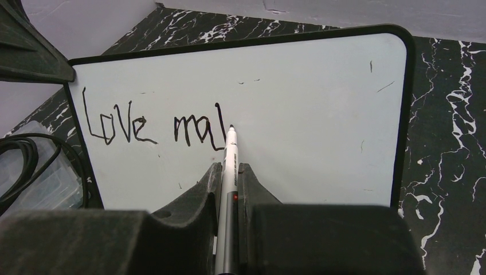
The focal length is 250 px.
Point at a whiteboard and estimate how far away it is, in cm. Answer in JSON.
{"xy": [306, 90], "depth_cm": 18.4}
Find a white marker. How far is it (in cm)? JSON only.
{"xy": [227, 246], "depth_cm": 8.5}
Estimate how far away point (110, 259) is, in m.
0.030
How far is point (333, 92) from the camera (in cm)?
17.9
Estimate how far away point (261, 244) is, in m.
0.031
